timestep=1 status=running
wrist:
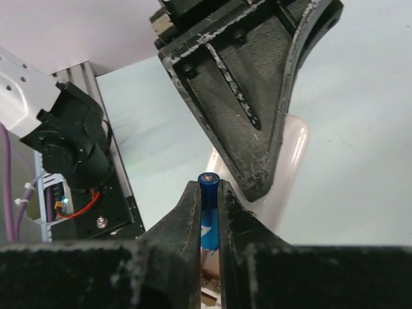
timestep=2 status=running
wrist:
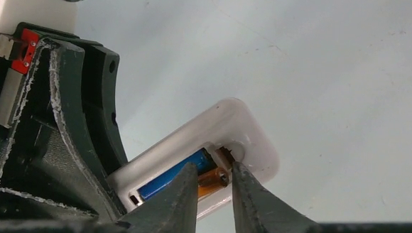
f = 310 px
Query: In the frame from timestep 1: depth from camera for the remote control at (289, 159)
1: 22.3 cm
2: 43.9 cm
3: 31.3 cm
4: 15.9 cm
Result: 4
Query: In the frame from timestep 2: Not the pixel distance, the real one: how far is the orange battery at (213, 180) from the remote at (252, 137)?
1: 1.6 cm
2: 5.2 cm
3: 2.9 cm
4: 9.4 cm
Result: 3
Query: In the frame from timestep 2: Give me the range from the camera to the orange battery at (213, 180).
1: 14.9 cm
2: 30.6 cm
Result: 1
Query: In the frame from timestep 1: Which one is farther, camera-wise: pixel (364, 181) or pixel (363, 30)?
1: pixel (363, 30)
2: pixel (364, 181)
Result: 1
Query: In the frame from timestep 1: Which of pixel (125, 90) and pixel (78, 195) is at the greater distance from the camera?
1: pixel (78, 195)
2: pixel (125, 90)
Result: 2
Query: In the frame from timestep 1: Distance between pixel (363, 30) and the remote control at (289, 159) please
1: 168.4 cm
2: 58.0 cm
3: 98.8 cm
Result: 2
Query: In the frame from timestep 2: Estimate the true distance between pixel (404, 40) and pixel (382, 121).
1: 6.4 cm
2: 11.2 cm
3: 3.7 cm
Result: 2
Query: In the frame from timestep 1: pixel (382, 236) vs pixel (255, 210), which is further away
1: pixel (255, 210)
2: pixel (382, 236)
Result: 2
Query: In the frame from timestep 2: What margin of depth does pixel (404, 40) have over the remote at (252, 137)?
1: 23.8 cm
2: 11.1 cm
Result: 1
